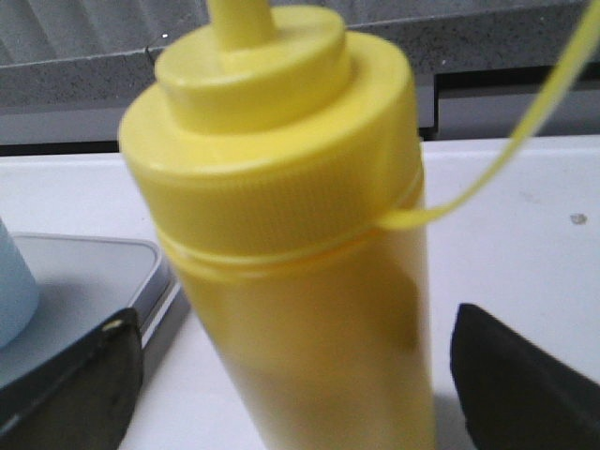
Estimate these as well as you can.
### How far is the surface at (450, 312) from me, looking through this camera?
~24.1 centimeters

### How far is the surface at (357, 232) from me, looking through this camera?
~8.6 centimeters

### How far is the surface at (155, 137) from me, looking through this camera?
~8.7 centimeters

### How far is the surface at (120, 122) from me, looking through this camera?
~47.1 centimeters

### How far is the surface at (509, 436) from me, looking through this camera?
~8.9 centimeters

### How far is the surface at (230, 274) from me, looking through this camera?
~8.7 centimeters

